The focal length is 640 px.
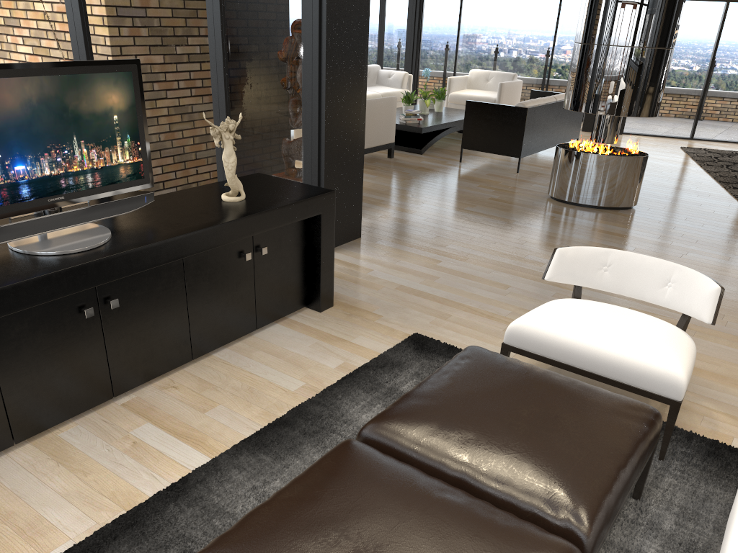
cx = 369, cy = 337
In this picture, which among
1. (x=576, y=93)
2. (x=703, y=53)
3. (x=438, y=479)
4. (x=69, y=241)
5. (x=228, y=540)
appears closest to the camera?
(x=228, y=540)

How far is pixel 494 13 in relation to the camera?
11.5m

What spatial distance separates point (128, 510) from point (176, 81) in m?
2.38

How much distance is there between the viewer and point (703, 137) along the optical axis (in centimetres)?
1046

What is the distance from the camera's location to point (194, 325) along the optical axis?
3229 mm

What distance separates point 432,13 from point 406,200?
7.11m

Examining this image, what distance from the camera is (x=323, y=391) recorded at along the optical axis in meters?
3.11

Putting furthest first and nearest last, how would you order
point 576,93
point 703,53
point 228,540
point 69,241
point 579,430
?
point 703,53
point 576,93
point 69,241
point 579,430
point 228,540

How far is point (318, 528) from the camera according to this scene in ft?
5.42

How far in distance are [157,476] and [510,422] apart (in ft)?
4.59

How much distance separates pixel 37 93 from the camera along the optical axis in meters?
2.48

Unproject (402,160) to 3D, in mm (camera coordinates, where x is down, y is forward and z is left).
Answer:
(-2229, 8030, -423)

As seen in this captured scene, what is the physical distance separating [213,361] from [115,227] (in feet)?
2.74

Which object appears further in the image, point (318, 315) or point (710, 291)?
point (318, 315)

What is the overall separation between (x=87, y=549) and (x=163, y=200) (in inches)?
74.1

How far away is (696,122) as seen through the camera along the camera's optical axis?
10.3 m

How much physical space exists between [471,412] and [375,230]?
3.50m

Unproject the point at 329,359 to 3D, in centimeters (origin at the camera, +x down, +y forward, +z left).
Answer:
(12, 342, 22)

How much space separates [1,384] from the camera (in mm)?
2487

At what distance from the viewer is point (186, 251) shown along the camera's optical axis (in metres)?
2.93

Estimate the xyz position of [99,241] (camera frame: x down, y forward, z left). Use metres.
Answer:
(-0.41, 2.71, 1.15)

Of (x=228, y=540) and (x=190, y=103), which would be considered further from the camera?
(x=190, y=103)
